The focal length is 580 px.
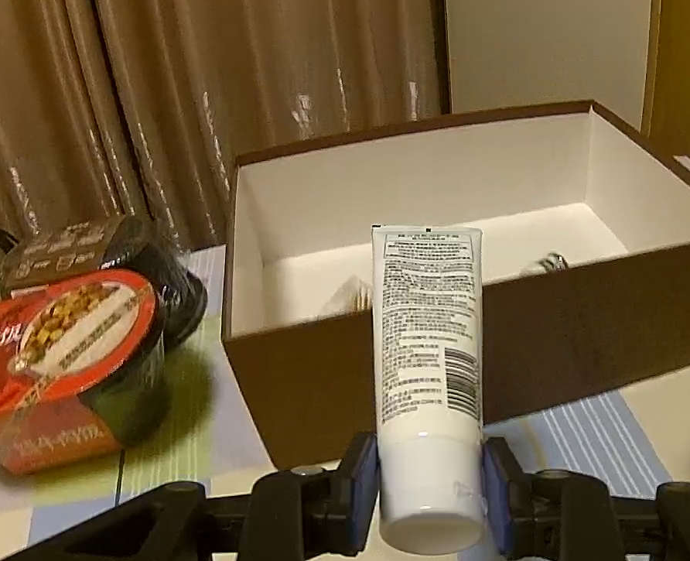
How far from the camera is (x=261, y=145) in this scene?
4.823ft

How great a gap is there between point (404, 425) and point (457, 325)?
0.041 m

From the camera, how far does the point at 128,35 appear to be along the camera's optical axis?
120.6cm

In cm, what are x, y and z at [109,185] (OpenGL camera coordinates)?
(-60.9, 24.4, -138.3)

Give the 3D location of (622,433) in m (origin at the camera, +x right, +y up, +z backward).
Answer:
(0.181, -0.101, -0.340)

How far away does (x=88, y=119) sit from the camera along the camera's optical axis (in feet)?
4.195

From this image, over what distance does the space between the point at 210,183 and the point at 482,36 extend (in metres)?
0.779

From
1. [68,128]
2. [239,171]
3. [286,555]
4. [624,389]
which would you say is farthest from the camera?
[68,128]

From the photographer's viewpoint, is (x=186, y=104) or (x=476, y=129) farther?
(x=186, y=104)

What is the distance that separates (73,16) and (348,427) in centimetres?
120.6

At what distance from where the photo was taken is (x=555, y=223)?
0.544 metres

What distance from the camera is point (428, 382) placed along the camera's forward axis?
0.510 feet

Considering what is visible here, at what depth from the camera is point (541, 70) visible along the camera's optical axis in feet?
2.959

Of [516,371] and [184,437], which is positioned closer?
[516,371]

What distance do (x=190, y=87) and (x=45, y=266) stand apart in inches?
39.51

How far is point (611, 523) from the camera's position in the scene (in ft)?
0.250

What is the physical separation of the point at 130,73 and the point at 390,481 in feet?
4.400

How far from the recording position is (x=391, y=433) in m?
0.146

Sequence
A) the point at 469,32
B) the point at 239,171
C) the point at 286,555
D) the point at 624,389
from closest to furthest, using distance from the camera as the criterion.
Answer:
the point at 286,555 → the point at 624,389 → the point at 239,171 → the point at 469,32

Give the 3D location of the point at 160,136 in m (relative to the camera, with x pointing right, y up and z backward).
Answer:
(-0.468, 0.358, -1.366)

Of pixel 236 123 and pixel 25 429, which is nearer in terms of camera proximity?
pixel 25 429

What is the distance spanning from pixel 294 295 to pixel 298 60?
3.271ft

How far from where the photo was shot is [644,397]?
359mm
